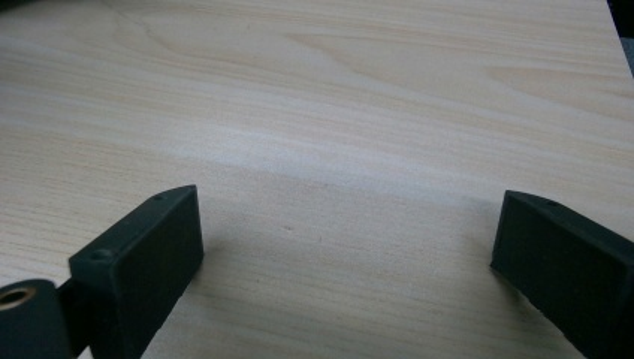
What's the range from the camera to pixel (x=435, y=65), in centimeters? Maybe 9.2 centimeters.
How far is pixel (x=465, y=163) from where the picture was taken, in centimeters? Its depth is about 7.6 centimeters.
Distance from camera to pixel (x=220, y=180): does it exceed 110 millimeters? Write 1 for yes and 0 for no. 0
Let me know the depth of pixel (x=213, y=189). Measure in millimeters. Estimated at 73 millimeters.
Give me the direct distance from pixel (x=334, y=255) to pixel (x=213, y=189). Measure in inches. It's about 1.2 inches.
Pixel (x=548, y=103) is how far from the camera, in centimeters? It's roughly 8.5 centimeters from the lens.
